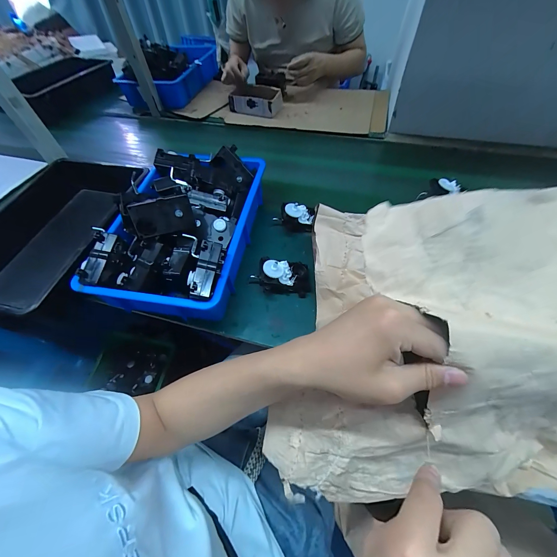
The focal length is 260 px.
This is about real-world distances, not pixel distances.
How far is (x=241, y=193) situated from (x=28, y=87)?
1339 mm

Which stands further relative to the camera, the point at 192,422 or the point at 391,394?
the point at 192,422

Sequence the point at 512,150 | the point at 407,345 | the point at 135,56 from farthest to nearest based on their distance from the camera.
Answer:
the point at 135,56
the point at 512,150
the point at 407,345

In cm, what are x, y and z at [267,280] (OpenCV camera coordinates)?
(-2.1, 0.4, 51.9)

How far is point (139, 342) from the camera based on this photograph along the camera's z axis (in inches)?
40.32

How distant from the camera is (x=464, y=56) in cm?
75.0

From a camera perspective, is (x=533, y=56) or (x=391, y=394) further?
(x=533, y=56)

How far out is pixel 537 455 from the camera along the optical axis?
0.974ft

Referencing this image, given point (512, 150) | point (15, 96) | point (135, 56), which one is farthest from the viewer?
point (135, 56)

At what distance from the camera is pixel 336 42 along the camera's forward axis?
106.4cm

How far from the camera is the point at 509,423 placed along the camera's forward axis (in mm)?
265

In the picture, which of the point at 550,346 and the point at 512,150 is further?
the point at 512,150

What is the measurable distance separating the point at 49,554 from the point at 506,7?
1182 mm

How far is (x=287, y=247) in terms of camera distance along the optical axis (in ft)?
1.993

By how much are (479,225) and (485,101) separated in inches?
33.90

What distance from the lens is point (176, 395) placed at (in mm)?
325

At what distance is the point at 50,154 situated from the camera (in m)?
0.732

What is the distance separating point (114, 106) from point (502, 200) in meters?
1.502

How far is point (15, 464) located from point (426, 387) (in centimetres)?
31.7

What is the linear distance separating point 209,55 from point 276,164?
91.3 centimetres

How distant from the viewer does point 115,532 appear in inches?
8.19

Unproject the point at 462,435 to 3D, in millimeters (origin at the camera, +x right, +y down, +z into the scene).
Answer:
(177, 150, 252)

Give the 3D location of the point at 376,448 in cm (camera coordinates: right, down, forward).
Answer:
(9.8, 17.0, 26.2)
